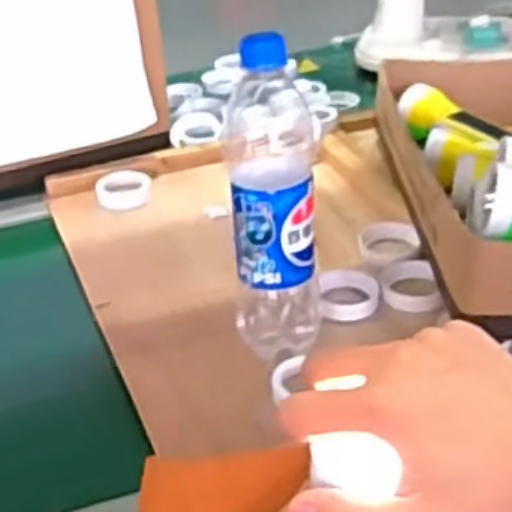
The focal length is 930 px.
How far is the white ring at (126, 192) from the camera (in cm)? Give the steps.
Edges: (94, 188), (150, 188)
True size: about 5.6 cm
Apparent size = 150 - 94 = 56 px
Distance from the camera = focal length * true size / apparent size = 930 * 5.6 / 56 = 93.0 cm
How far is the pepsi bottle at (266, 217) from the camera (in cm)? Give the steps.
Edges: (268, 31), (272, 362)
True size: about 23.1 cm
Apparent size = sqrt((272 - 268)^2 + (362 - 31)^2) = 331 px
Distance from the camera = focal length * true size / apparent size = 930 * 23.1 / 331 = 64.9 cm
